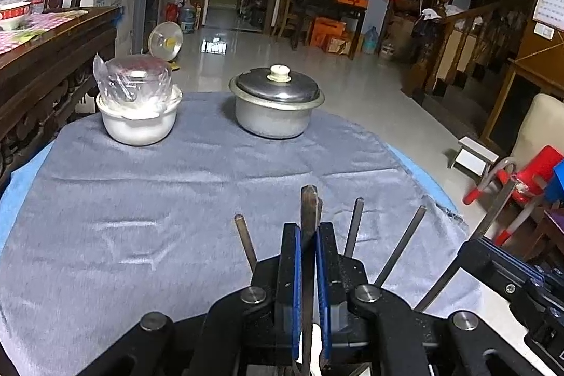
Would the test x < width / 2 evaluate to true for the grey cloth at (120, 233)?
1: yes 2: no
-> 1
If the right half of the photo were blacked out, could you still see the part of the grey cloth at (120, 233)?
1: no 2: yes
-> 2
